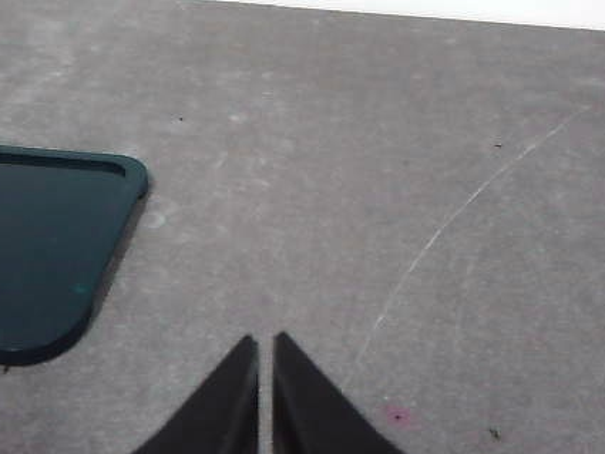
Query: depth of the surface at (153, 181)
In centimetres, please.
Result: 38.0 centimetres, roughly.
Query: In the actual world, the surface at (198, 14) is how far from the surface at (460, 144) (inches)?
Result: It comes to 12.6 inches.
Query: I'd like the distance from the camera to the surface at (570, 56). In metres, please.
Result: That's 0.620 metres.
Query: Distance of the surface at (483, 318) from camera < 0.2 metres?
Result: Nope
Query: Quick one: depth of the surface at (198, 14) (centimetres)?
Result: 63.3 centimetres, roughly.
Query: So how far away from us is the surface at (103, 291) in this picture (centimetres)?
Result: Around 29.9 centimetres.
